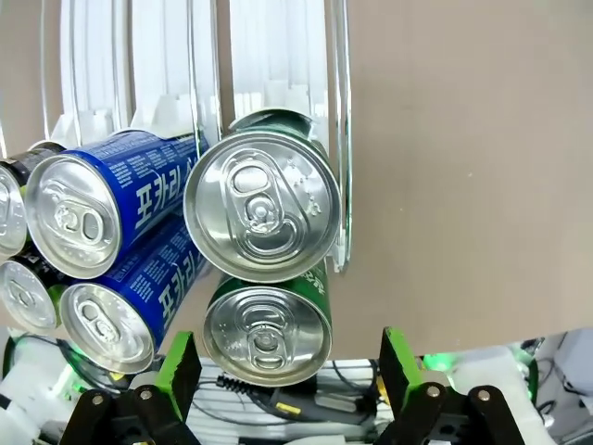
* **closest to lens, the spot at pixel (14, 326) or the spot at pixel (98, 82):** The spot at pixel (98, 82).
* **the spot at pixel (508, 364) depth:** 0.449 m.
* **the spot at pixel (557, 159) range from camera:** 0.233 m.
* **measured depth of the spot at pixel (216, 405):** 0.548 m.
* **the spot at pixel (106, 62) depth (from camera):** 0.207 m.
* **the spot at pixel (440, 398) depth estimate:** 0.091 m.
